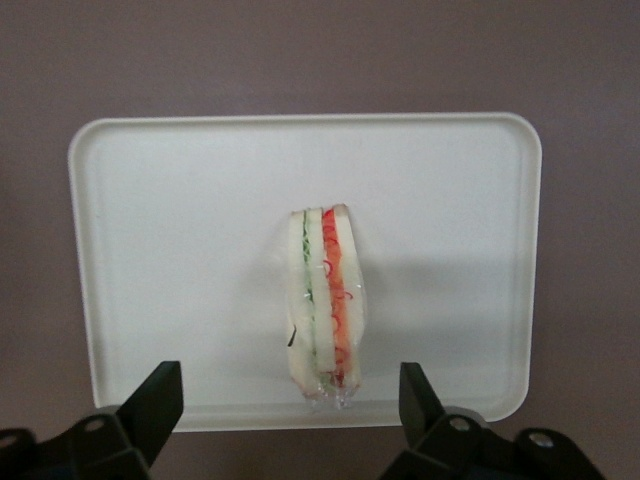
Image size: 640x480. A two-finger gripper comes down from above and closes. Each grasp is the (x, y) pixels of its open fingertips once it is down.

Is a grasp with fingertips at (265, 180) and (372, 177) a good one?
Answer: No

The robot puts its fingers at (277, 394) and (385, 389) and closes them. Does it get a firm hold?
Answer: No

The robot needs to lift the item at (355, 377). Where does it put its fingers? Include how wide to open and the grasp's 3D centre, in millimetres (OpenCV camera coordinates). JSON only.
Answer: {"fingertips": [[274, 300], [378, 298]], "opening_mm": 79, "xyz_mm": [3, 41, 296]}

